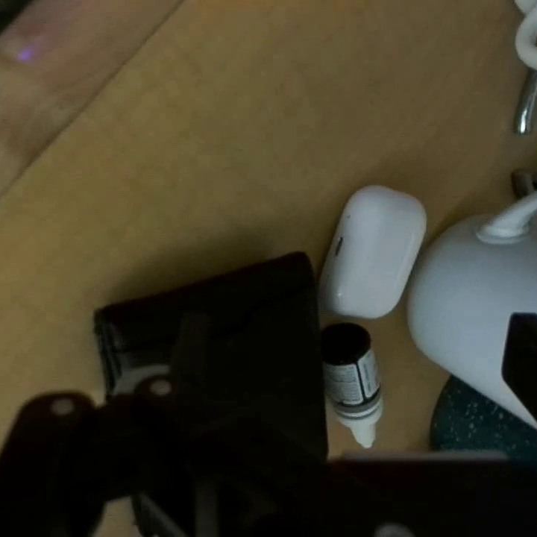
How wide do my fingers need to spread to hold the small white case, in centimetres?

Around 4.0 cm.

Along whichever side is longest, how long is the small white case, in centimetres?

Around 6.2 cm.

